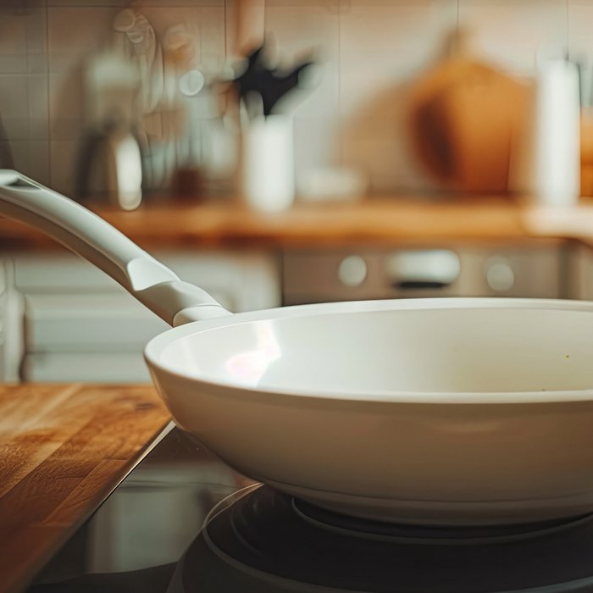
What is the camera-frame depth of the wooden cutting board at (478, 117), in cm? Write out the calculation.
Edges: (469, 58), (469, 193)
True span parallel to the image plane ≈ 31.5 cm
Span in pixels = 193 - 58 = 135 px
Focal length ≈ 950 px
Depth = focal length · true span / span in pixels = 950 · 31.5 / 135 = 221.7 cm
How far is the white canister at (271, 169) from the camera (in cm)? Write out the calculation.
Edges: (271, 115), (271, 212)
True span parallel to the image plane ≈ 20.9 cm
Span in pixels = 212 - 115 = 97 px
Depth = focal length · true span / span in pixels = 950 · 20.9 / 97 = 204.7 cm
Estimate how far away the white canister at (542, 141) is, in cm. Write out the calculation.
Edges: (547, 59), (545, 204)
True span parallel to the image plane ≈ 31.5 cm
Span in pixels = √((547 - 545)² + (204 - 59)²) = 145 px
Depth = focal length · true span / span in pixels = 950 · 31.5 / 145 = 206.4 cm
